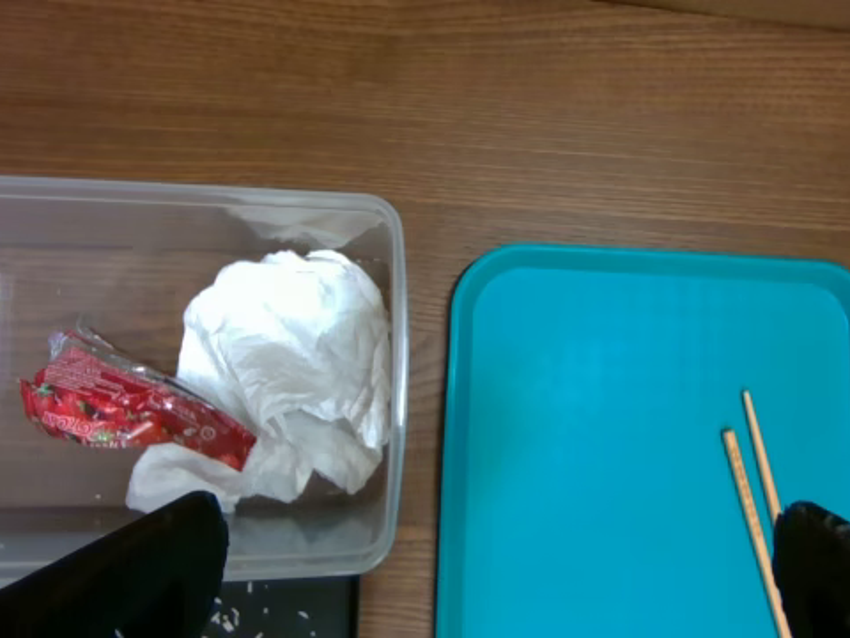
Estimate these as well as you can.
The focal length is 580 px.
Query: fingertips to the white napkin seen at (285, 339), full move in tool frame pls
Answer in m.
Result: Left: 0.131 metres; down: 0.090 metres; forward: 0.236 metres
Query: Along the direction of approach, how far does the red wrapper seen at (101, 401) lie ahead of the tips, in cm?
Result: Approximately 19.9 centimetres
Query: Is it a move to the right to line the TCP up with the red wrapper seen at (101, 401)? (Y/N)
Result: N
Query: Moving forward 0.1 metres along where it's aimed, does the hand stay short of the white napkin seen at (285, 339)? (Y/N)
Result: Y
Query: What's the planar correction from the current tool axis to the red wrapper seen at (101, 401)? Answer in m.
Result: Left: 0.228 metres; down: 0.111 metres
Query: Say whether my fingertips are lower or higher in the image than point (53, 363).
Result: Lower
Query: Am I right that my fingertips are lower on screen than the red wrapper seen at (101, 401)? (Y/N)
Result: Y
